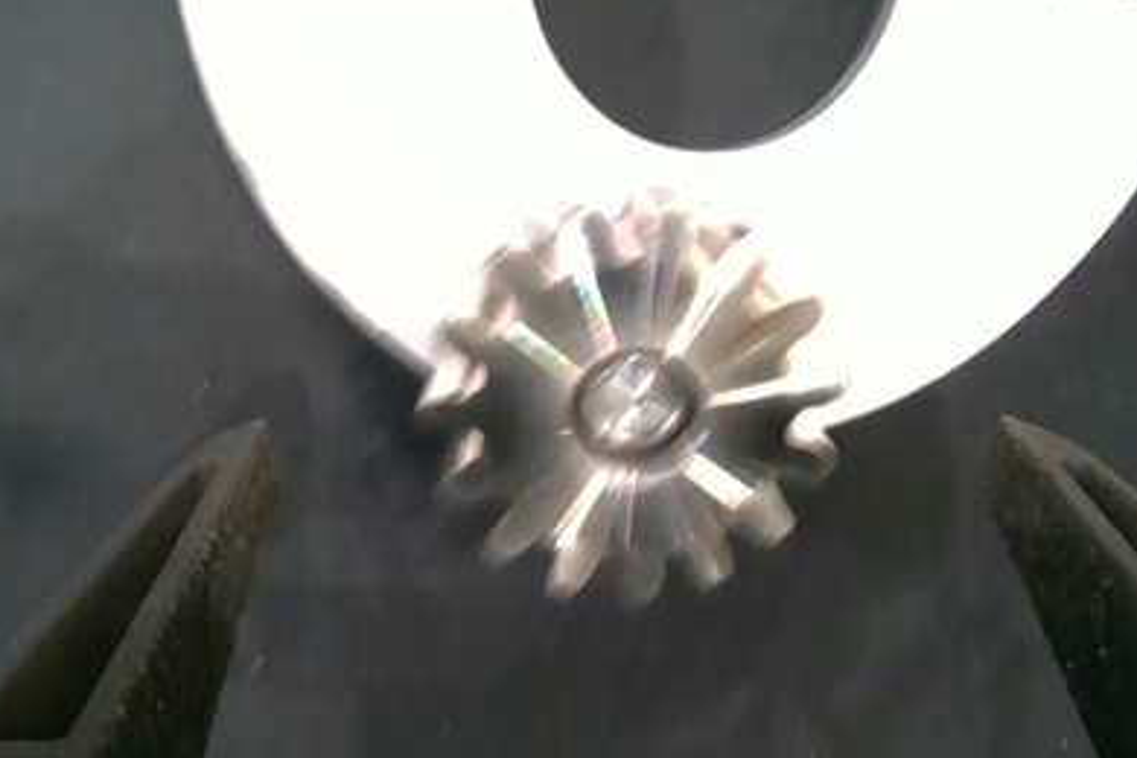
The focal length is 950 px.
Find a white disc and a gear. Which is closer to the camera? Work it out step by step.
White disc: at (928, 202), depth ≈ 13.8 cm
Gear: at (619, 400), depth ≈ 11.0 cm
Compare the depths: 11.0 < 13.8
Closer: gear
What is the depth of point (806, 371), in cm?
11.0
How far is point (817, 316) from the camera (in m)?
0.116
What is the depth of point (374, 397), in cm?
15.3
